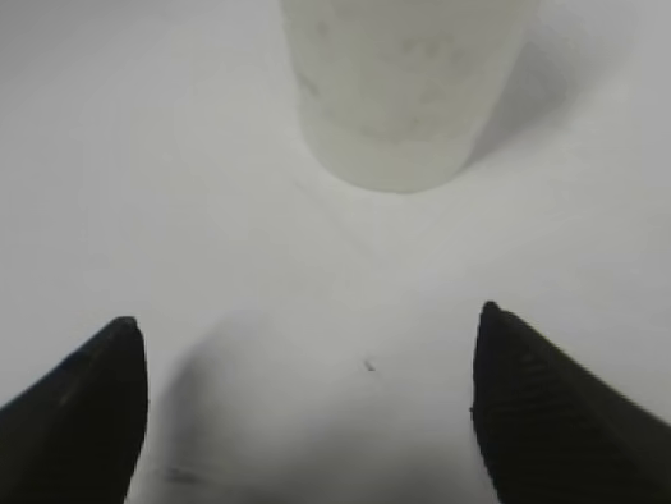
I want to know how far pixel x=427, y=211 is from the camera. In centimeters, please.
16.8 cm.
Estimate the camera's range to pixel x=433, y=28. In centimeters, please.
10.6 cm.
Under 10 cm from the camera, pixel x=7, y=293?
Nope.
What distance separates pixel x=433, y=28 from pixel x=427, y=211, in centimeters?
6.9 cm.
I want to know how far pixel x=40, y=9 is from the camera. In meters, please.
0.206 m.
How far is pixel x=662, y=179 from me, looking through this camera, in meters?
0.178 m.
